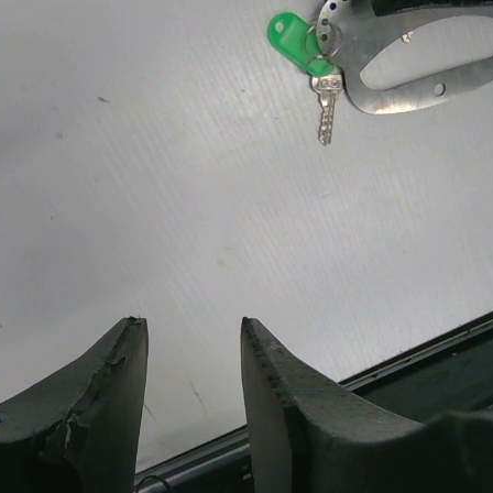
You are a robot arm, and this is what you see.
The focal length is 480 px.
| fingertips to the green key at column 293, row 41 along approach axis (cm) | 21 |
| the green key at column 293, row 41 left or right of hand | right |
